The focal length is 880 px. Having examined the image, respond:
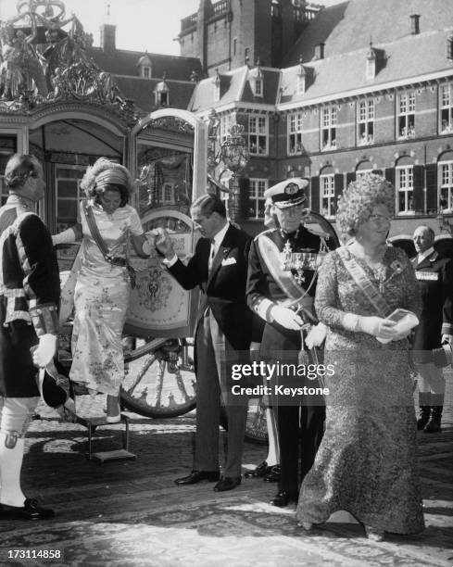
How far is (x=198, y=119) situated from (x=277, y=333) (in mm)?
2942

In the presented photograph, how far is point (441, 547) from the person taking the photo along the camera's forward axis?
415 cm

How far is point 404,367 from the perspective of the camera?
4.32 metres

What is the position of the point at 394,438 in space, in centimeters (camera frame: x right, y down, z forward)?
(81, 75, 423)

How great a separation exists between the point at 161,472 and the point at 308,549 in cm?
189

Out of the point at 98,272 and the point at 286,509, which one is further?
the point at 98,272

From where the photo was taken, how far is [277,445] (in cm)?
575

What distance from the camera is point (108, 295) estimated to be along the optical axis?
6.19 metres

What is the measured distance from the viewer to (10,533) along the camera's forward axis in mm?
4355

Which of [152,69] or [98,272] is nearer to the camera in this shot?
[98,272]

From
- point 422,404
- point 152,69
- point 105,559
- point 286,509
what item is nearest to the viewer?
point 105,559

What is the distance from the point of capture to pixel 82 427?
733 cm

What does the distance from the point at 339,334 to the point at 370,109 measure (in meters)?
37.6

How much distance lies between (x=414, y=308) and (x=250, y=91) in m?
42.7

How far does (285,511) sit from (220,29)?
167 ft

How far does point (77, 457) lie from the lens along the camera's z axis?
631 centimetres

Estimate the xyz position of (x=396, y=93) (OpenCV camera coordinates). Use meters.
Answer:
(7.59, -8.53, 39.25)

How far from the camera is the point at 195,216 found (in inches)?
222

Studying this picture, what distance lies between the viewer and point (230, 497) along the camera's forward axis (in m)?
5.13

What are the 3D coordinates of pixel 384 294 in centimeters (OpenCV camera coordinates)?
(77, 5, 428)

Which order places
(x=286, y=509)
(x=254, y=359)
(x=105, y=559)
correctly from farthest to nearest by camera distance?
(x=254, y=359) → (x=286, y=509) → (x=105, y=559)

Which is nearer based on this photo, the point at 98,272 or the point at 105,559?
the point at 105,559

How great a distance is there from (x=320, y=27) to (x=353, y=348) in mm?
48230
